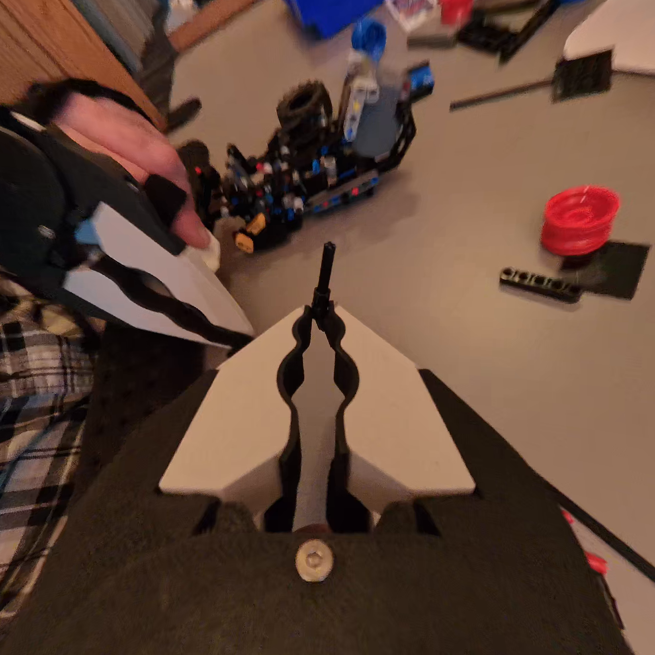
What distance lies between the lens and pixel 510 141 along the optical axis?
0.238 metres

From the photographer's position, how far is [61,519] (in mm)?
224

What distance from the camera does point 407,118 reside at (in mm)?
213

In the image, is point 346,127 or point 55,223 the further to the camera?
point 346,127

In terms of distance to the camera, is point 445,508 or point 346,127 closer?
point 445,508

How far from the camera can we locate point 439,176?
0.248m

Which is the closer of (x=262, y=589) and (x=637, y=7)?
(x=262, y=589)

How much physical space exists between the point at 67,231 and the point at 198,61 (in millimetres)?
597

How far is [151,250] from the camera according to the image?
16.5cm

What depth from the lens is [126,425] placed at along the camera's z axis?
220 millimetres

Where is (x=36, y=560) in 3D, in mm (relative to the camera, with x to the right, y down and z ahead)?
(-202, 161, 210)

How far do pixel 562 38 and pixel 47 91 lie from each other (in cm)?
35.5

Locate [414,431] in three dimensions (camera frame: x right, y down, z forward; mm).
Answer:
(20, 25, 75)

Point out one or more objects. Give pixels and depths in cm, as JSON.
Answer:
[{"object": "printed sheets", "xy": [412, 1], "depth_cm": 38.0}]

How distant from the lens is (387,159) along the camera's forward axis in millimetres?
241

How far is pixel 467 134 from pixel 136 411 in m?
0.323

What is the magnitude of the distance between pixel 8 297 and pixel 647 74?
497 millimetres

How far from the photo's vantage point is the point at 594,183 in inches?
7.84
